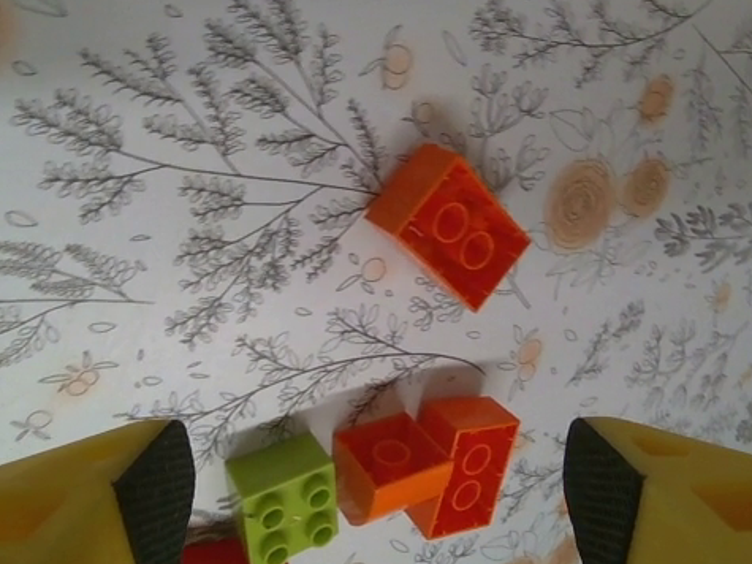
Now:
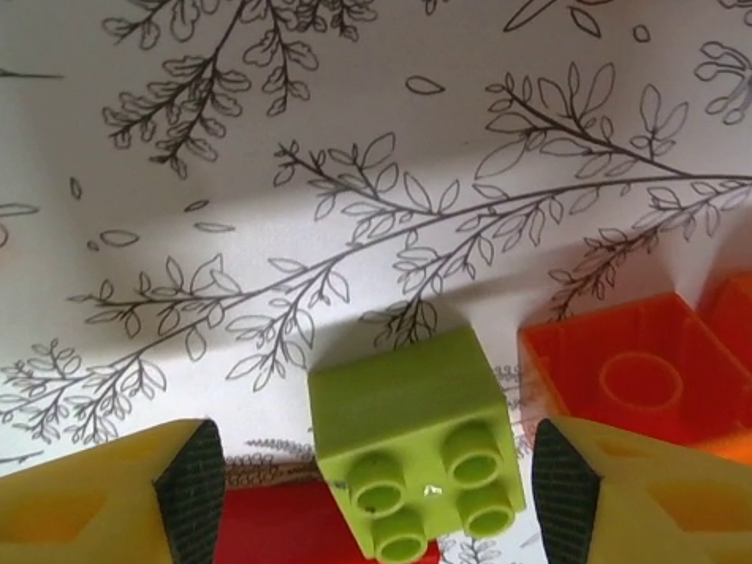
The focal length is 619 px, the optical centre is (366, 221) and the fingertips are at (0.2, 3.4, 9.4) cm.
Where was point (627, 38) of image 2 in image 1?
[383, 295]
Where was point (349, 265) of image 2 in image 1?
[257, 396]
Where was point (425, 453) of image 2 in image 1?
[294, 493]
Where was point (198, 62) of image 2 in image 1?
[213, 299]
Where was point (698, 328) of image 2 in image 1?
[416, 427]
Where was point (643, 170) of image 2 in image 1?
[390, 350]
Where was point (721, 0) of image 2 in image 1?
[417, 281]
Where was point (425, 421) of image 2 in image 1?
[295, 474]
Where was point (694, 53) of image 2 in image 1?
[408, 301]
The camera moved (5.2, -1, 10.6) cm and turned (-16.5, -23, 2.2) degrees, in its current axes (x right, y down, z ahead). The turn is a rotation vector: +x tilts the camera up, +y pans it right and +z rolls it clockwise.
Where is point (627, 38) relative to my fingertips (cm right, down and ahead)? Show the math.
Same point in image 1: (383, 295)
Lens distortion: small
Corrected for the turn = (383, 295) rotated by (16.5, 23, -2.2) degrees = (652, 105)
Disparity in y = 105 − 38 = 67 px
Pixels from centre = 105 − 221 = -116 px
Depth = (focal length × move down − pixels from centre × move ahead) ÷ disparity = (619 × (-1) − (-116) × 10.6) ÷ 67 = (-619 − (-1229.6)) ÷ 67 = 610.6 ÷ 67 = 9.1 cm
Right of the camera = (x − centre x) × depth ÷ focal length = (627 − 366) × 9.1 ÷ 619 = 3.8 cm
Down from the camera = (y − centre y) × depth ÷ focal length = (38 − 221) × 9.1 ÷ 619 = -2.7 cm
Offset = (right, down, depth) − fingertips = (3.8, -2.7, 9.1) − (0.2, 3.4, 9.4) = (3.6, -6.1, -0.3) cm
If I closed now, would that point be between the fingertips? no
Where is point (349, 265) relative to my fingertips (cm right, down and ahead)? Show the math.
Same point in image 1: (257, 396)
Lens distortion: small
Corrected for the turn = (257, 396) rotated by (16.5, 23, -2.2) degrees = (513, 211)
Disparity in x = 513 − 349 = 164 px
Pixels from centre = 513 − 366 = 147 px
Depth = (focal length × move right − pixels from centre × move ahead) ÷ disparity = (619 × 5.2 − 147 × 10.6) ÷ 164 = (3218.8 − 1558.2) ÷ 164 = 1660.6 ÷ 164 = 10.1 cm
Right of the camera = (x − centre x) × depth ÷ focal length = (349 − 366) × 10.1 ÷ 619 = -0.3 cm
Down from the camera = (y − centre y) × depth ÷ focal length = (265 − 221) × 10.1 ÷ 619 = 0.7 cm
Offset = (right, down, depth) − fingertips = (-0.3, 0.7, 10.1) − (0.2, 3.4, 9.4) = (-0.5, -2.7, 0.7) cm
If I closed now, would that point be between the fingertips? no
